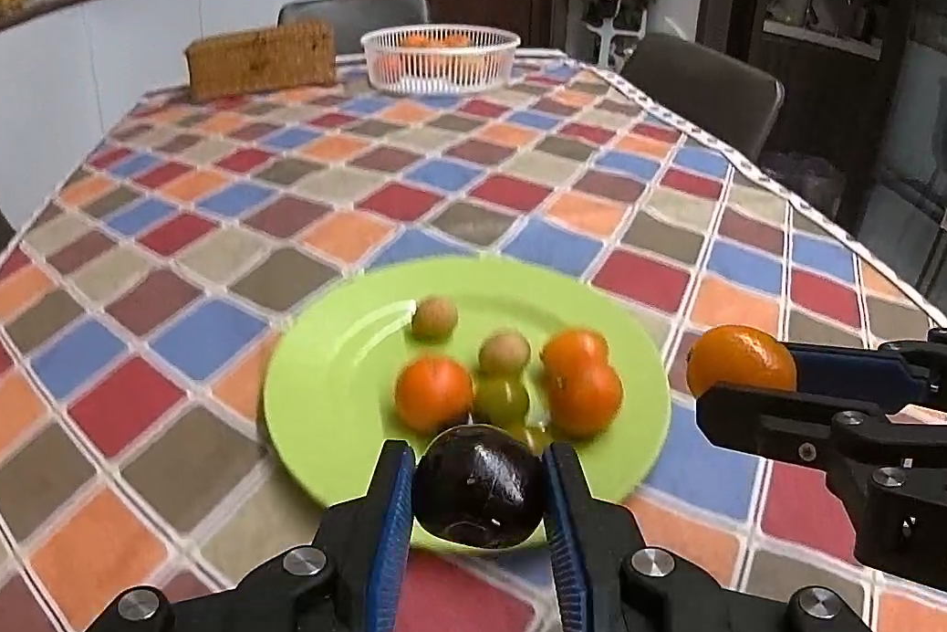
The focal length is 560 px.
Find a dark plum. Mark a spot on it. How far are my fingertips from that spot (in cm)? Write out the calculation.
Where the fingertips would meet: pixel (476, 460), depth ≈ 13.1 cm
Dark plum: pixel (480, 496), depth ≈ 10.6 cm
Forward = object depth − fingertip depth = 10.6 − 13.1 = -2.5 cm
Right of the fingertips ≈ 0.1 cm
Down from the fingertips ≈ 0.1 cm
Distance = √(forward² + right² + down²) = √((-2.5)² + 0.1² + 0.1²) = 2.5 cm
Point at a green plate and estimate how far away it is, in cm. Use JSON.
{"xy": [320, 389], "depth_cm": 29.2}
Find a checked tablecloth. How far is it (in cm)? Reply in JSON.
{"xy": [138, 334], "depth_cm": 34.2}
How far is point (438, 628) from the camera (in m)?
0.20
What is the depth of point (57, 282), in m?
0.39
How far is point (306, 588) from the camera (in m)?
0.07
